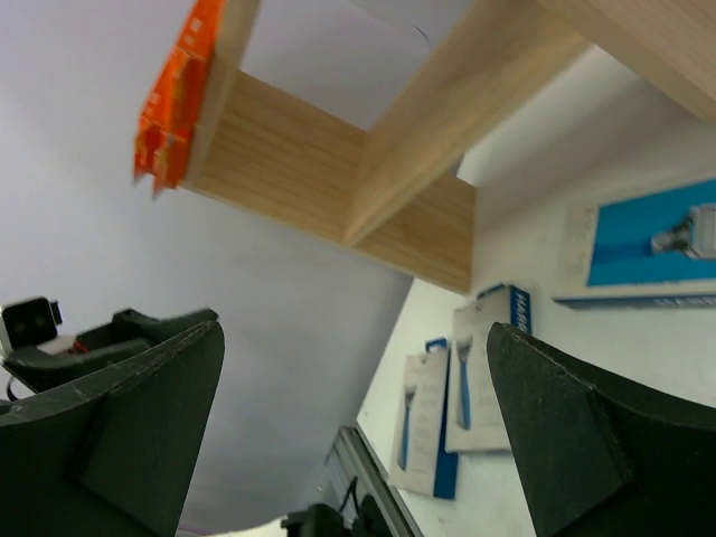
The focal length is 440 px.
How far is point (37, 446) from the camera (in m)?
0.064
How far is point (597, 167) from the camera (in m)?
0.517
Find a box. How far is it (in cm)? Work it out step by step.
Location: (638, 246)
Edges: (633, 190), (635, 306)
Size in the image = sqrt((635 - 633)^2 + (306 - 190)^2) = 116 px
True size: about 11.2 cm
Depth = focal length * true size / size in the image = 440 * 11.2 / 116 = 42.5 cm
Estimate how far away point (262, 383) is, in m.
0.823
